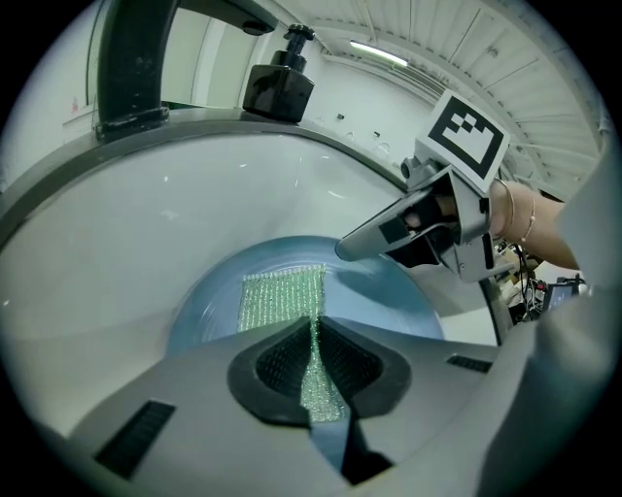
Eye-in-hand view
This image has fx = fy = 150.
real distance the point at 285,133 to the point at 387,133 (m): 4.23
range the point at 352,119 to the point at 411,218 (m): 4.42
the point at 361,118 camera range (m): 2.88
